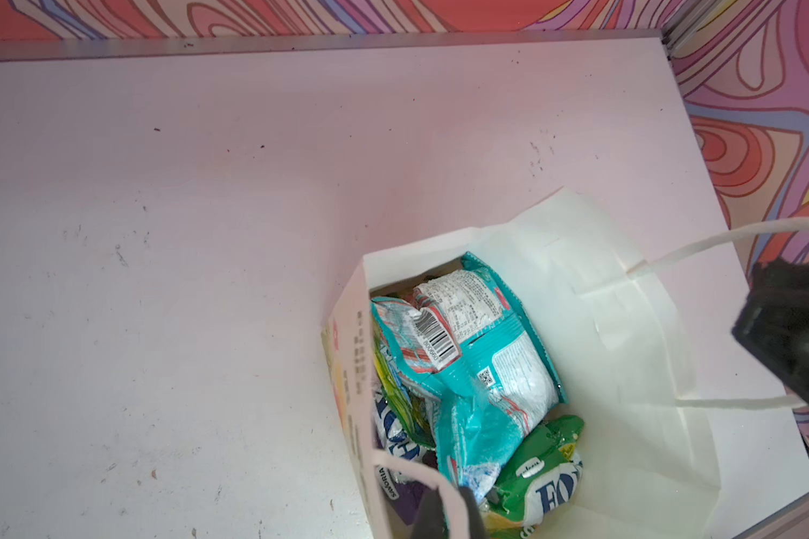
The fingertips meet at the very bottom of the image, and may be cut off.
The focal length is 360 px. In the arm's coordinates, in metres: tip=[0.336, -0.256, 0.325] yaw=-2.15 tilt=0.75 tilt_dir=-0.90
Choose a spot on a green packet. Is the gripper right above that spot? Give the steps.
Green packet: at (536, 483)
Spot straight below the gripper: (357, 425)
Error right in the image ≈ 0.123 m
Error up in the image ≈ -0.032 m
Image right, in the arm's axes = (cos(yaw), sin(yaw)) = (cos(-2.15), sin(-2.15)) = (-0.547, -0.837)
Image up, in the arm's axes = (-sin(yaw), cos(yaw)) = (0.837, -0.547)
Move = error right × image right + error up × image up = 0.123 × (-0.547, -0.837) + (-0.032) × (0.837, -0.547) = (-0.094, -0.085) m
New position = tip + move = (0.336, -0.256) + (-0.094, -0.085) = (0.242, -0.341) m
Length of the move = √((-0.094)² + (-0.085)²) = 0.127 m
Lined up (within 0.02 m)? 0.127 ≥ 0.02, so no
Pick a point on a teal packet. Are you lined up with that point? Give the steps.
Teal packet: at (468, 354)
Spot straight below the gripper: (357, 425)
Error right in the image ≈ 0.062 m
Error up in the image ≈ 0.055 m
Image right, in the arm's axes = (cos(yaw), sin(yaw)) = (cos(-2.15), sin(-2.15)) = (-0.547, -0.837)
Image up, in the arm's axes = (-sin(yaw), cos(yaw)) = (0.837, -0.547)
Move = error right × image right + error up × image up = 0.062 × (-0.547, -0.837) + 0.055 × (0.837, -0.547) = (0.012, -0.082) m
New position = tip + move = (0.336, -0.256) + (0.012, -0.082) = (0.348, -0.338) m
Length of the move = √(0.012² + (-0.082)²) = 0.083 m
Lined up (within 0.02 m)? 0.083 ≥ 0.02, so no
